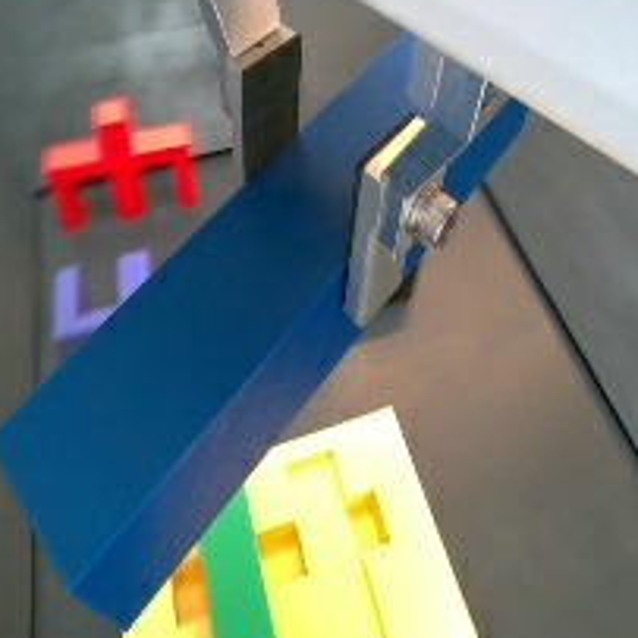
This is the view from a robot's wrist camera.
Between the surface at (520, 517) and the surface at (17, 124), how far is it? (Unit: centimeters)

63 cm

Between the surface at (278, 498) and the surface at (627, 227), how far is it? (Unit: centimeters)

49 cm

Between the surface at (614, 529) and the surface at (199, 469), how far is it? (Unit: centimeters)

44 cm

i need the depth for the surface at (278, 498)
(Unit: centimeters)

37 cm

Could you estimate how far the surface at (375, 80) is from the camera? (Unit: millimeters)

164 mm

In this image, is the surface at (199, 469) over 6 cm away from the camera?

yes

